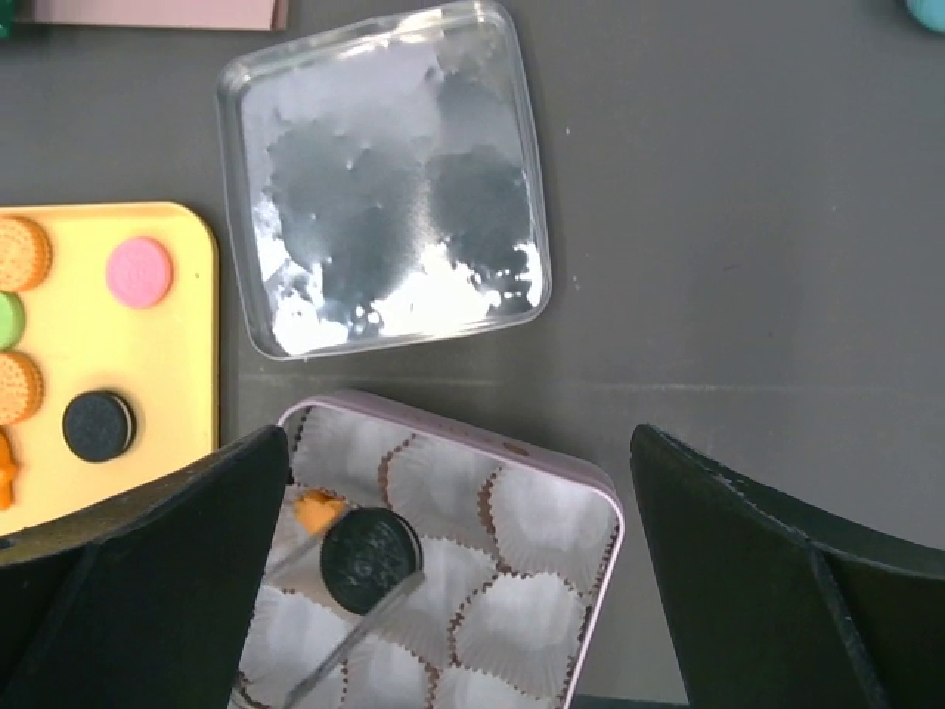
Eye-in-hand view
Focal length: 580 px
1. If the screen darkens row by row starting at the bottom, which of the black round cookie at (99, 417) or the lid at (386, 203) goes dark first?
The black round cookie.
2. Suppose the black round cookie at (99, 417) gets bumped rightward in the photo. Does that move it toward the centre?
Yes.
3. Interpolating halfway from the lid toward the black round cookie at (99, 417), is the new point to the right or left of where you started?
Left.
4. A hand reaching in from which edge of the photo is less likely to knock the pink round cookie at (139, 272), left or right?
Right.
5. Which way should the wrist camera pan, right or left, to push the pink round cookie at (139, 272) out of the image soonest?
Right.
6. If you swept your eyes up from the bottom edge of the picture, which of the lid or the black round cookie at (99, 417) would you come to first?
The black round cookie.
